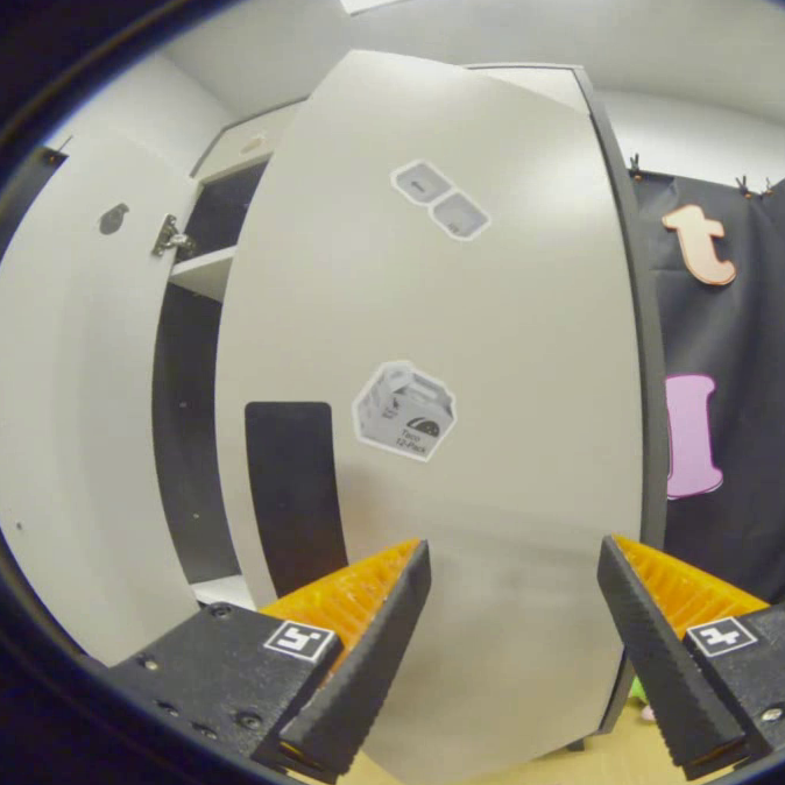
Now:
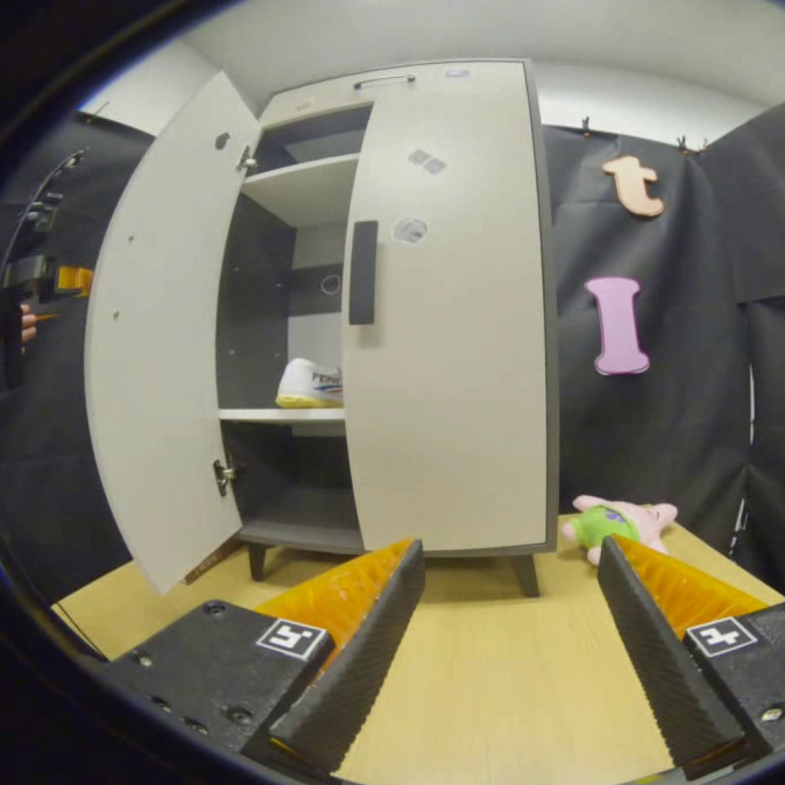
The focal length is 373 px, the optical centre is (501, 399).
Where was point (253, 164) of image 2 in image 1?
[185, 243]
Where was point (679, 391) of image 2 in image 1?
[750, 504]
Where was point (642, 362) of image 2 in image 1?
[714, 479]
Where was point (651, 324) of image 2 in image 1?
[726, 427]
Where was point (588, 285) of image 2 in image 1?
[663, 383]
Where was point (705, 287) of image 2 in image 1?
[784, 372]
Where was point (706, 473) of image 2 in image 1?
[771, 579]
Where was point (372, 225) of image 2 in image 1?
[321, 411]
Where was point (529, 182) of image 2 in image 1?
[622, 286]
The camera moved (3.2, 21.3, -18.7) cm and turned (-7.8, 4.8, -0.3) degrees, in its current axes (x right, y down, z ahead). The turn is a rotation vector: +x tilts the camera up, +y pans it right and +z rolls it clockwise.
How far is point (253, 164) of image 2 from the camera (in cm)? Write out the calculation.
Same point in image 1: (185, 243)
Lens distortion: too large to triangulate
Estimated depth ≈ 40.4 cm
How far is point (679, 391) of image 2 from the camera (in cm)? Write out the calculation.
Same point in image 1: (750, 504)
Lens distortion: too large to triangulate
Estimated depth ≈ 101.0 cm
